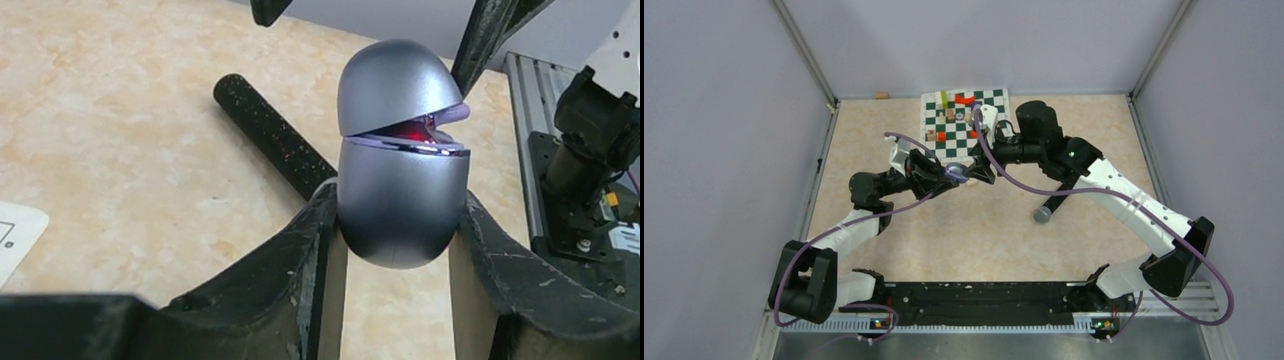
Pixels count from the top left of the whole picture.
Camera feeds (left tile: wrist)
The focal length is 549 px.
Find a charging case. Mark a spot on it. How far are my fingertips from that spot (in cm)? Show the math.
Where the fingertips would meet: at (395, 203), depth ≈ 14.9 cm
Charging case: at (398, 162), depth ≈ 10.4 cm
Ahead = object depth − fingertip depth = 10.4 − 14.9 = -4.5 cm
Right of the fingertips ≈ 0.0 cm
Down from the fingertips ≈ -1.3 cm
Distance = √(ahead² + right² + down²) = √((-4.5)² + 0.0² + (-1.3)²) = 4.7 cm
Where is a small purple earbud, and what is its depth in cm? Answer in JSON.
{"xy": [445, 114], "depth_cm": 11.7}
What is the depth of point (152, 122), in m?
0.550
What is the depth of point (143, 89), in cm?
58.8
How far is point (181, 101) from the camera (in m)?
0.587
